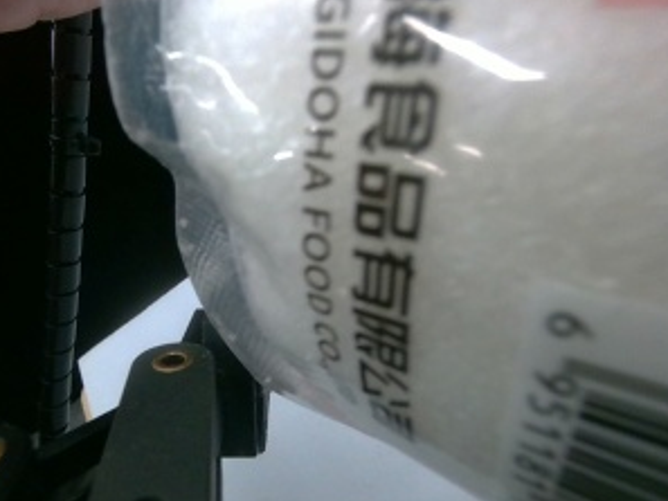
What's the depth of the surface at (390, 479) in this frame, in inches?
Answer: 8.9 in
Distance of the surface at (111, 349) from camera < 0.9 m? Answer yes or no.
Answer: Yes
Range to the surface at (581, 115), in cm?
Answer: 4.3 cm
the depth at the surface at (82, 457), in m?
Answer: 0.071 m
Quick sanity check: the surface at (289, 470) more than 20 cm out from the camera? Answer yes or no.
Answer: Yes
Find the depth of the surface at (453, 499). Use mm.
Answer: 210 mm
